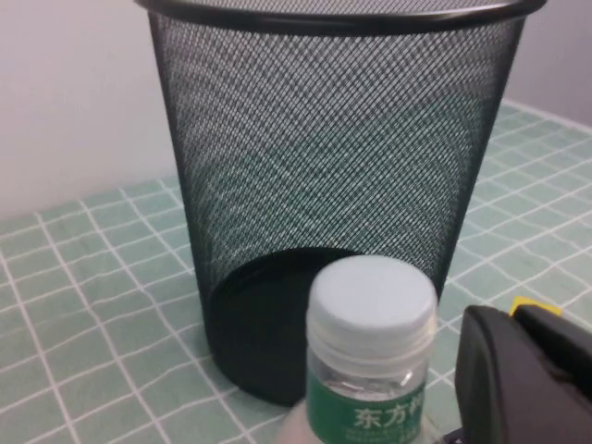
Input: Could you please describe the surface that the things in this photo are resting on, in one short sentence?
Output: They are resting on a pale green surface marked with a grid of light lines.
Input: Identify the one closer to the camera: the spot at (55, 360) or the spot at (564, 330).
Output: the spot at (564, 330)
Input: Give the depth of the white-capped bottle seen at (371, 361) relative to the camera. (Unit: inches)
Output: about 6.4 inches
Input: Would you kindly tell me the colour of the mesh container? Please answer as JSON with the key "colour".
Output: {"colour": "black"}
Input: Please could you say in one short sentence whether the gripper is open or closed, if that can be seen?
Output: I'm afraid it isn't clear whether the gripper is open or closed, as only a dark part at the lower right edge is in view.
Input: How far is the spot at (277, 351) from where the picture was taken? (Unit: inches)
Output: about 14.1 inches
